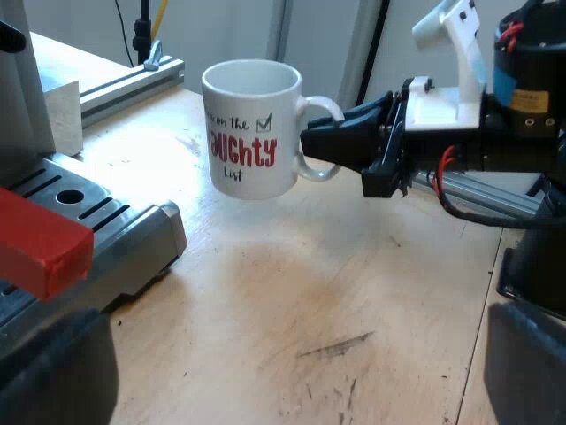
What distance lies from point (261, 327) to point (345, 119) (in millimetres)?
175

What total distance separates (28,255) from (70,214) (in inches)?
9.73

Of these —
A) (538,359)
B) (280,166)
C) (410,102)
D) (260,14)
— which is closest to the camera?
(538,359)

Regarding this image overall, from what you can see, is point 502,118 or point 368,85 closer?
point 502,118

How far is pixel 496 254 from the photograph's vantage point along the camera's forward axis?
0.54 metres

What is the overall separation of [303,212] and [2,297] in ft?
0.97

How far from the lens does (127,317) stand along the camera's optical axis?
393 millimetres

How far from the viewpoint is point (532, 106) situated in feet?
1.07

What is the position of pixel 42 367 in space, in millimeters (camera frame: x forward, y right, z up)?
(91, -42, -24)

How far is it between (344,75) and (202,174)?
0.89 meters

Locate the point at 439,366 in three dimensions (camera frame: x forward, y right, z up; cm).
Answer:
(40.7, 11.3, -10.6)

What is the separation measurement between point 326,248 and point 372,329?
0.10 metres

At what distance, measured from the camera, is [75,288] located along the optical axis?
33.8cm

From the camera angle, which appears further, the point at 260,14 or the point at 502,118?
the point at 260,14

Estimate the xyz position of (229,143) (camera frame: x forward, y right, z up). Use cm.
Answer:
(42.5, -4.8, 6.5)

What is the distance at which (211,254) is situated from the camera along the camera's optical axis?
465mm

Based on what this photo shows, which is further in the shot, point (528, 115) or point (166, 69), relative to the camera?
point (166, 69)

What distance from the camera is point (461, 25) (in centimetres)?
34.7

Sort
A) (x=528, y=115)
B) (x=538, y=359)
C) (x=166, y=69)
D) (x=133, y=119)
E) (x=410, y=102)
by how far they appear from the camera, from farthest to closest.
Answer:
(x=166, y=69) → (x=133, y=119) → (x=410, y=102) → (x=528, y=115) → (x=538, y=359)

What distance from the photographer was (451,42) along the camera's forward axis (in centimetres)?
35.3

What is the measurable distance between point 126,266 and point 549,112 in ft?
0.95

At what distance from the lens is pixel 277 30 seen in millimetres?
1377

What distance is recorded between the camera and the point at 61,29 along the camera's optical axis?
58.57 inches
